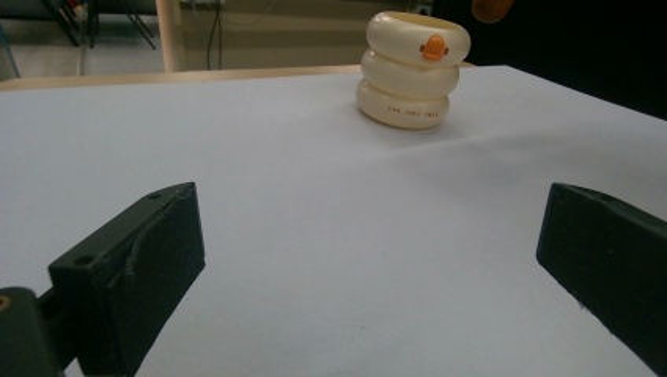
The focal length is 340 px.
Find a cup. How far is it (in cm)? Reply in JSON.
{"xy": [408, 71], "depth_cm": 32.4}
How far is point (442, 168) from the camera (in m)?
0.304
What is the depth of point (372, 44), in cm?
33.7
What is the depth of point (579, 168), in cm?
34.4
